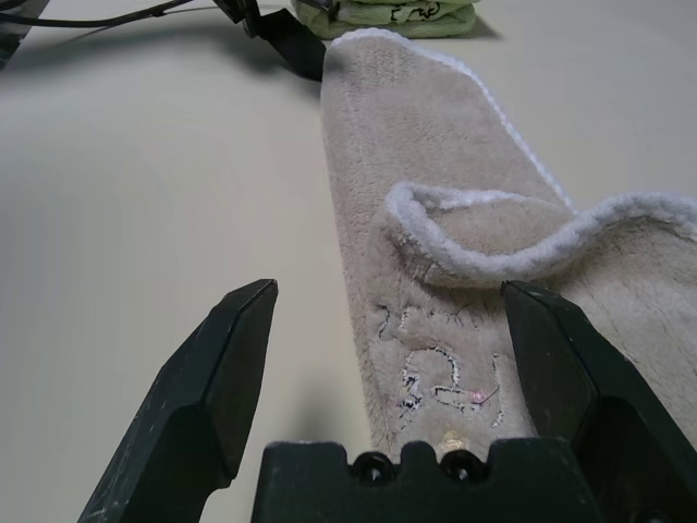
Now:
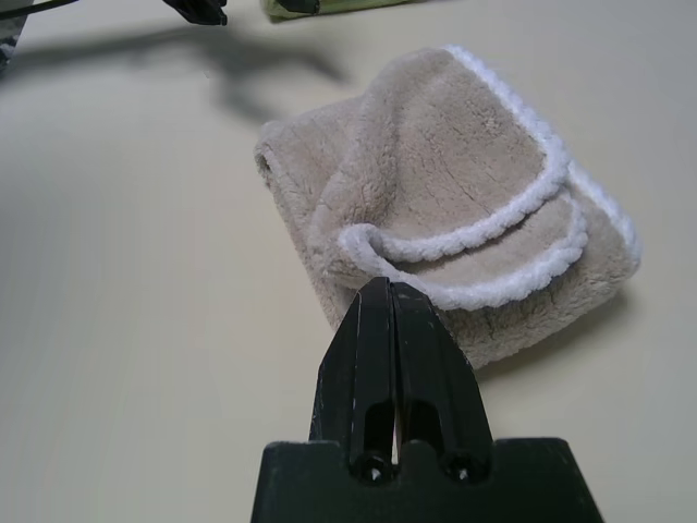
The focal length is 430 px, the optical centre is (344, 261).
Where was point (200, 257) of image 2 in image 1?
hidden
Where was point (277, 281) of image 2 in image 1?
[301, 359]
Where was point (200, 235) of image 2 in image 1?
[210, 290]
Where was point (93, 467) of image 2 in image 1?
out of view
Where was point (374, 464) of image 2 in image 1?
on the gripper
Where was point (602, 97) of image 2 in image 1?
[662, 167]
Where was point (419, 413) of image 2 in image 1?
on the gripper
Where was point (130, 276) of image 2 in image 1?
[119, 335]
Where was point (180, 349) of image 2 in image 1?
hidden
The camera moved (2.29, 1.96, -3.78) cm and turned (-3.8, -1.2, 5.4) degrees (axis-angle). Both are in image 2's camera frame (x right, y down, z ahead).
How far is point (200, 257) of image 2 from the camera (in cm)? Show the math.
In image 1: hidden, so can't triangulate
Depth by eye ≈ 22.3 cm
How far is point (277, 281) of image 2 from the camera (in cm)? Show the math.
In image 1: (301, 359)
Lens distortion: small
With the camera's turn undone = (301, 359) rotated by (3.8, 1.2, -5.4) degrees = (319, 332)
Parallax in y = 332 - 281 = 51 px
Pixels from centre = 332 - 261 = 71 px
Depth = (focal length × move down - pixels from centre × move ahead) / parallax = (430 × 1.96 - 71 × (-3.78)) / 51 = (842.8 - (-268.38)) / 51 = 1111.18 / 51 = 21.8 cm
